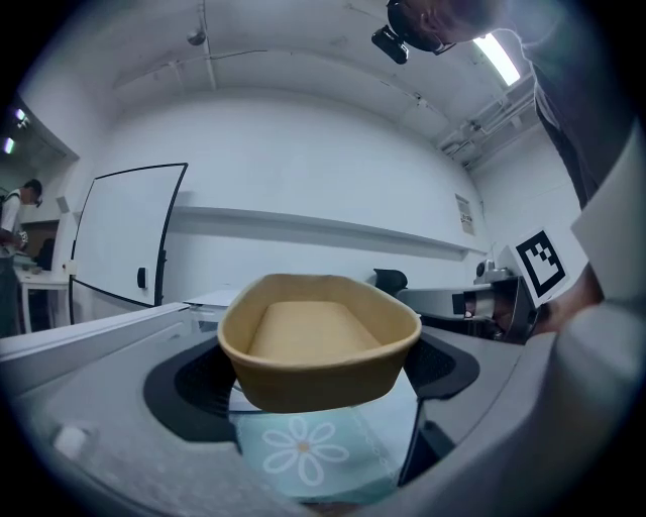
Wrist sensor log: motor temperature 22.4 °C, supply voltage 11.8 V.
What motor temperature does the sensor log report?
22.4 °C
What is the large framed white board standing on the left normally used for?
Writing and drawing with markers
Which one is farther, camera-wise: the point located at x=317, y=341 or the surface at x=290, y=260?
surface at x=290, y=260
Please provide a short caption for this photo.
A tan tray in a white workspace
How far is the surface at x=230, y=245 from me, looking through this camera? Measure in metres.
1.013
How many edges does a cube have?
Twelve edges
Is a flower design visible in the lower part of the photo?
Yes, a flower is visible.
